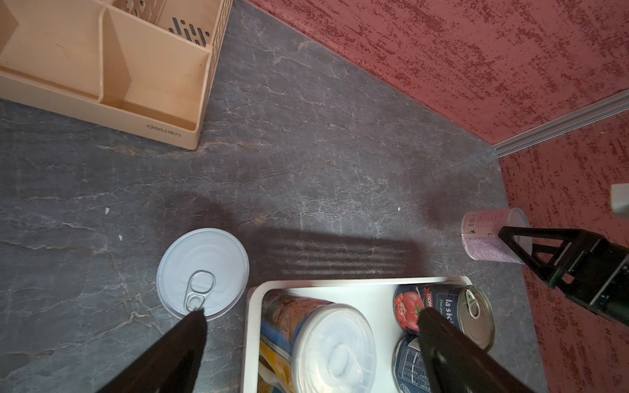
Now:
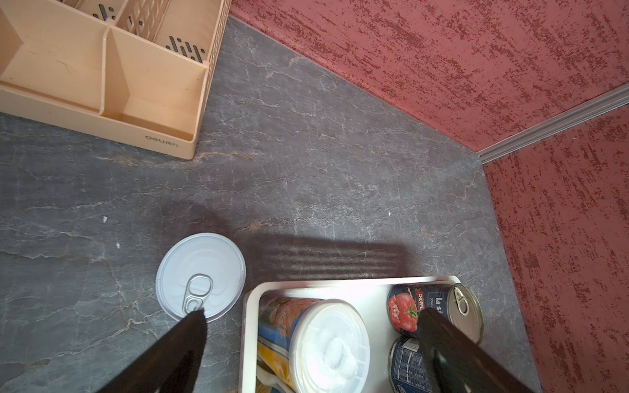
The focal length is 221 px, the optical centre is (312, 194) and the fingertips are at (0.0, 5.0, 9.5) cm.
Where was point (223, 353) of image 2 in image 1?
[226, 348]
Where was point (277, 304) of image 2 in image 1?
[281, 303]
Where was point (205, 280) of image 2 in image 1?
[207, 277]
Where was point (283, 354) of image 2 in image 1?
[286, 358]
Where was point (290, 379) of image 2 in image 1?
[291, 385]
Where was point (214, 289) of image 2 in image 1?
[216, 286]
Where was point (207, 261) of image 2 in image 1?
[209, 257]
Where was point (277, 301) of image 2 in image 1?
[281, 300]
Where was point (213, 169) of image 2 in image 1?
[217, 160]
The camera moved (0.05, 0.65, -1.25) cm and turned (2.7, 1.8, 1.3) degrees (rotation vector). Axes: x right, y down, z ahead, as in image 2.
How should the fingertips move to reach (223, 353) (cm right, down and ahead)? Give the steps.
Same point in image 1: (226, 348)
Lens distortion: small
Corrected for the turn = (226, 348) rotated by (-2.7, -1.8, -1.3) degrees = (218, 368)
Disparity in y = 368 - 353 = 15 px
Pixels from centre = 368 - 194 = 174 px
Depth = (focal length * move down - pixels from centre * move ahead) / disparity = (221 * 0.65 - 174 * (-1.25)) / 15 = (143.65 - (-217.5)) / 15 = 361.15 / 15 = 24.1 cm
Right of the camera ~ -9.6 cm
Down from the camera ~ 16.2 cm
Offset = (right, down, depth) - fingertips = (-9.6, 16.2, 24.1) - (0.0, 5.0, 9.5) = (-9.6, 11.2, 14.6) cm
Between the fingers? no
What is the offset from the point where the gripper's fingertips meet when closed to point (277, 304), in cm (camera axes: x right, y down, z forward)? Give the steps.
Same point in image 1: (281, 303)
Lens distortion: small
Corrected for the turn = (281, 303) rotated by (-2.7, -1.8, -1.3) degrees = (276, 318)
Disparity in y = 318 - 304 = 14 px
Pixels from centre = 318 - 194 = 124 px
Depth = (focal length * move down - pixels from centre * move ahead) / disparity = (221 * 0.65 - 124 * (-1.25)) / 14 = (143.65 - (-155)) / 14 = 298.65 / 14 = 21.3 cm
Right of the camera ~ -3.3 cm
Down from the camera ~ 9.9 cm
Offset = (right, down, depth) - fingertips = (-3.3, 9.9, 21.3) - (0.0, 5.0, 9.5) = (-3.3, 4.9, 11.8) cm
Between the fingers? no
